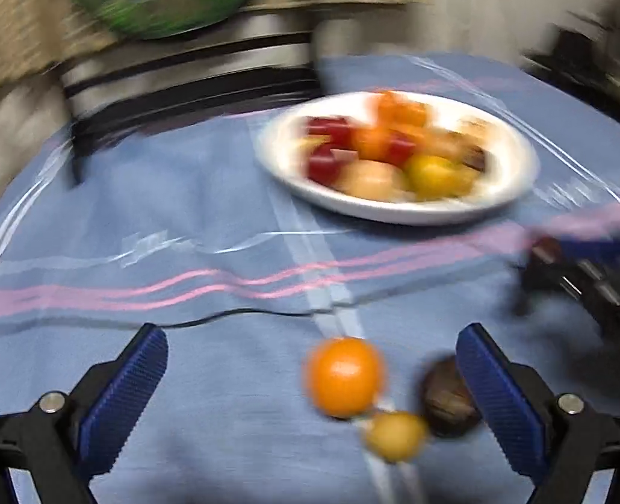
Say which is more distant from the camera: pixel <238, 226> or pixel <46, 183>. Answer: pixel <46, 183>
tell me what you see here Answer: a gripper is reaching over a table with a blue striped cloth, where a few round fruits lie loose in front of a white dish full of colorful fruit.
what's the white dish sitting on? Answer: a blue striped tablecloth
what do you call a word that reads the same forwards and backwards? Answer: it's called a palindrome.
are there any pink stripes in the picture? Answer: yes, there are wavy pink stripes running across it.
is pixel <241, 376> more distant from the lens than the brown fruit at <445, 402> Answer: yes
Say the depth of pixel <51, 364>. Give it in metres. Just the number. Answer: 0.189
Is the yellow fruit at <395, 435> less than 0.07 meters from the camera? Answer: no
